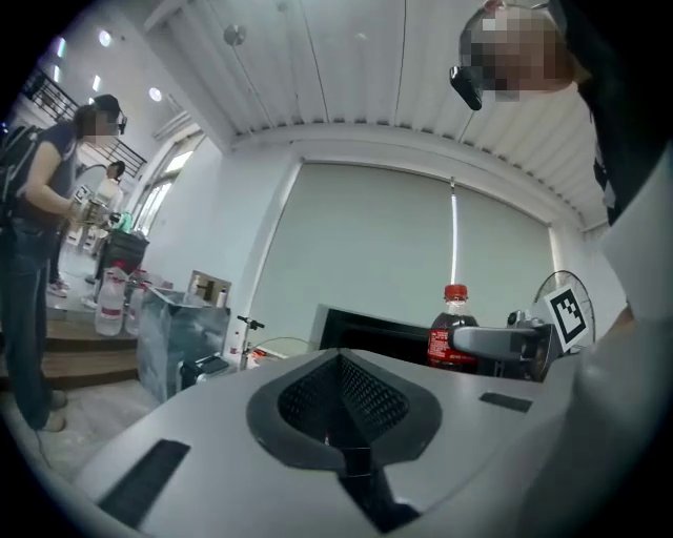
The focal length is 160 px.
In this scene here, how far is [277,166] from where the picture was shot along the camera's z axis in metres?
1.469

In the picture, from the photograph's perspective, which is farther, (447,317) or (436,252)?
(436,252)

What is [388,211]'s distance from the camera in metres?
1.405

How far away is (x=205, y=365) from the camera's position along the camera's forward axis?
61.8 centimetres

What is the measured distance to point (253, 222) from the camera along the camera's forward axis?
4.356 feet

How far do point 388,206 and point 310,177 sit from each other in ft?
3.014

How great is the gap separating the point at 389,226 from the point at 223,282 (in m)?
1.540

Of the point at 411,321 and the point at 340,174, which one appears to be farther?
the point at 340,174

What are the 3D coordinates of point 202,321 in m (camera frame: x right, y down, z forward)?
(-0.901, 0.353, 0.858)

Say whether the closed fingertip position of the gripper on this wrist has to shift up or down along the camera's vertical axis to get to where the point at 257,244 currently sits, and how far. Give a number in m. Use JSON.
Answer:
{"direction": "up", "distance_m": 0.276}

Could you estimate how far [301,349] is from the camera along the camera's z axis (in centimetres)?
123.8

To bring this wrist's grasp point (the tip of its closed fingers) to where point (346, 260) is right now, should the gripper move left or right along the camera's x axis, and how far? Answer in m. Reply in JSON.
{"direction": "right", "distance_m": 0.088}

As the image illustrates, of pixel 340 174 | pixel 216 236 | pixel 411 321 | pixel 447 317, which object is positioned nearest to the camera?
pixel 447 317

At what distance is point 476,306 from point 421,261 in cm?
67.9

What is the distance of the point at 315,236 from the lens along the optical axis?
1443 millimetres

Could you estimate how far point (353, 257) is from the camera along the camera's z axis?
1355mm

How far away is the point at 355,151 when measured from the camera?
4.816 ft

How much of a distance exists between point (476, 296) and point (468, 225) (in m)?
0.701

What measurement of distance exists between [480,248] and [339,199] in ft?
4.859

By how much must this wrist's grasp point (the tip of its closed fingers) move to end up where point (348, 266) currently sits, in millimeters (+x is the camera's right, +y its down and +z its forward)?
(105, -77, 1237)

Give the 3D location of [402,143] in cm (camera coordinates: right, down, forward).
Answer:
(68.1, -128.5, 128.9)

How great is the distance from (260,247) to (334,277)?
2.431ft

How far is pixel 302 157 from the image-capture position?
5.405ft

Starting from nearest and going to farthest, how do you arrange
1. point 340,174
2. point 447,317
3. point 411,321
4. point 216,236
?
point 447,317 < point 411,321 < point 216,236 < point 340,174

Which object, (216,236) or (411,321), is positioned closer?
(411,321)

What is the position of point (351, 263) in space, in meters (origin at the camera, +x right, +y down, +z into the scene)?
(0.140, -0.051, 1.348)

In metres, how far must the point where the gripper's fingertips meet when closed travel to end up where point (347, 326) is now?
0.211
